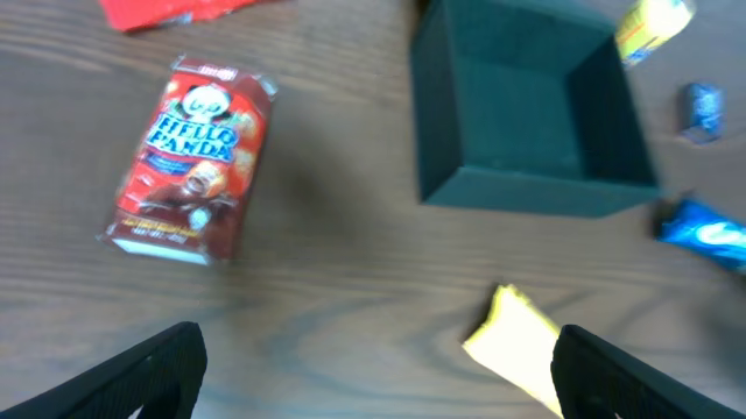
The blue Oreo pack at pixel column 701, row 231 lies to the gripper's right.
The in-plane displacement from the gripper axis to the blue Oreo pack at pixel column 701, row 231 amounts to 33 centimeters right and 12 centimeters down.
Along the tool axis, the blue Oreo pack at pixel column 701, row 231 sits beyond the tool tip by 26 centimeters.
